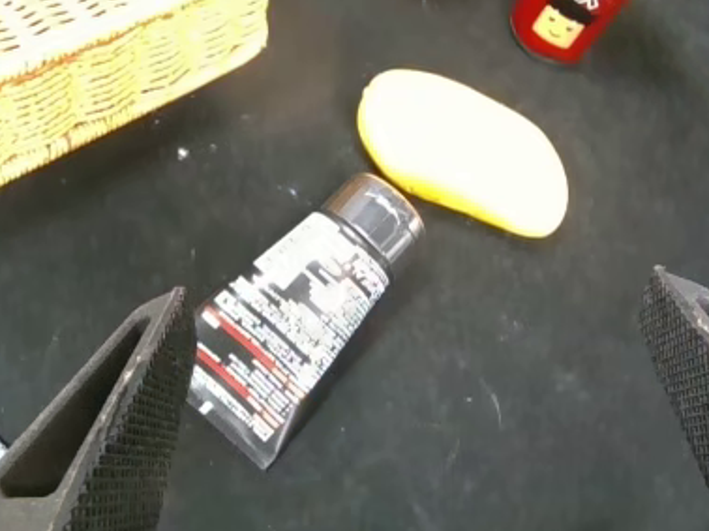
What's the depth of the tube in this frame, in millimetres? Leave out the unit. 262
gripper aperture needed for the tube, in millimetres? Leave out the unit. 53
What would the tube measure tip to tip, in millimetres? Leave out the unit. 130
